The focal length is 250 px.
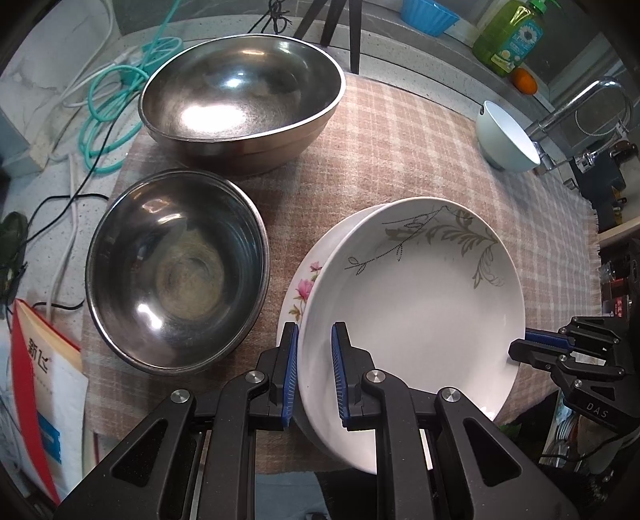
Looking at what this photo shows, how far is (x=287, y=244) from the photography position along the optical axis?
17.9cm

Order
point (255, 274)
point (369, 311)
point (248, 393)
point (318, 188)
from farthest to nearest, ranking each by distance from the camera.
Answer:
point (318, 188) → point (369, 311) → point (255, 274) → point (248, 393)

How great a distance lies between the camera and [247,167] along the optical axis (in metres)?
0.143

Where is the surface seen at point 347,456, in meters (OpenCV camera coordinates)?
(0.017, 0.102, 0.102)

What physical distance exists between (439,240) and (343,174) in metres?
0.095

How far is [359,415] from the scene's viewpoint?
65 mm

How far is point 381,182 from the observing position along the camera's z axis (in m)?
0.203

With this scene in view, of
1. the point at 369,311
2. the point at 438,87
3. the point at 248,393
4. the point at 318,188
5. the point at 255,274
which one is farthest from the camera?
the point at 438,87

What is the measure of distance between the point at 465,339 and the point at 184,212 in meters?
0.219

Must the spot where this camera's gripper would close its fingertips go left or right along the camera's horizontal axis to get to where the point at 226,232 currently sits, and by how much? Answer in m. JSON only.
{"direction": "left", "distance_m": 0.053}

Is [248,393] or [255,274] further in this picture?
[255,274]

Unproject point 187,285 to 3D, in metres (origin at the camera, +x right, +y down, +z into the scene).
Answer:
(-0.083, 0.013, 0.145)

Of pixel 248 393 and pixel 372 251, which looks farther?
pixel 372 251

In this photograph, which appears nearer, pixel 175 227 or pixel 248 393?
pixel 248 393

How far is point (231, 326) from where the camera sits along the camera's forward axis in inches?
4.90

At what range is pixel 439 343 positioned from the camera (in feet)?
0.509

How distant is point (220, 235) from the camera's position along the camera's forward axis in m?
0.143

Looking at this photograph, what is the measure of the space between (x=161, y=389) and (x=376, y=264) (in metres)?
0.178

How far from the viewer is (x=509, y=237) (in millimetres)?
230

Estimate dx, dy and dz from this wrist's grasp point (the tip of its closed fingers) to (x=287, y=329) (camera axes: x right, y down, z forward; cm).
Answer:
(-1.3, -0.5, -1.8)

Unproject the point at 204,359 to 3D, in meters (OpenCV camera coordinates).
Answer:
(-0.052, 0.044, 0.102)

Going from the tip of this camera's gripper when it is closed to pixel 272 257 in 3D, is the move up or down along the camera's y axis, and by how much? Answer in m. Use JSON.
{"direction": "up", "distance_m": 0.041}

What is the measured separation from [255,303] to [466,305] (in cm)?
15.5

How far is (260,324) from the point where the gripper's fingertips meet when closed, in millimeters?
51

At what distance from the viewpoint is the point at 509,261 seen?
14.7 cm

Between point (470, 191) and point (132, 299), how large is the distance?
12.76 inches

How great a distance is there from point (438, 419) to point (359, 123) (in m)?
0.251
